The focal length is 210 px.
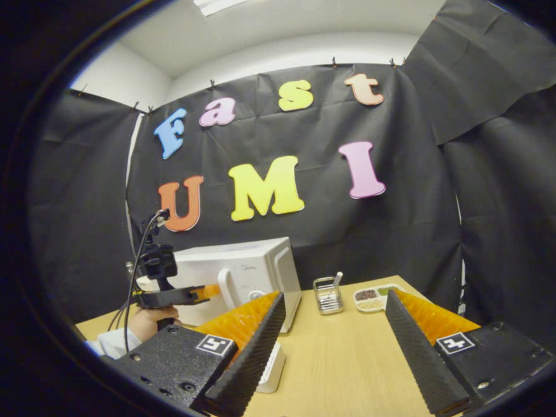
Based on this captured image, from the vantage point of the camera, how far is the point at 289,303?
514 millimetres

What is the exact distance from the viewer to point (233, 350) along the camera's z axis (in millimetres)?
73

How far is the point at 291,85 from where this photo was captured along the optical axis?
101.0 centimetres

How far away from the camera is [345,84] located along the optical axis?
0.92m

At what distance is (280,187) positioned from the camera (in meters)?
0.96

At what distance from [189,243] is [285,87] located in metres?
1.12

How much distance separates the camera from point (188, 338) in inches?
2.99

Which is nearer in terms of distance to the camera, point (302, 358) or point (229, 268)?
point (302, 358)

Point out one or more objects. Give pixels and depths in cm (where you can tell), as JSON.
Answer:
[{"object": "white tray", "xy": [273, 368]}, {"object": "small metal basket", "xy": [328, 294], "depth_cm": 59.7}, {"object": "microwave", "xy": [248, 266], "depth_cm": 44.5}]

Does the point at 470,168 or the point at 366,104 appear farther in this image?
the point at 366,104

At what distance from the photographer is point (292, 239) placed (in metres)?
0.92

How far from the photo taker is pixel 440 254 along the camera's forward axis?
67.2 cm

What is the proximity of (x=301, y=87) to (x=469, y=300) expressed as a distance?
1583 mm

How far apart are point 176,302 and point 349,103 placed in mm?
1151

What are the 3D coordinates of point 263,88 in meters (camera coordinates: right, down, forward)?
(-0.138, -0.819, 1.051)

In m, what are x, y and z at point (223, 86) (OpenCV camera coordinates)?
(-0.428, -0.912, 1.113)

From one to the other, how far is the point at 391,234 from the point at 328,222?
296 mm
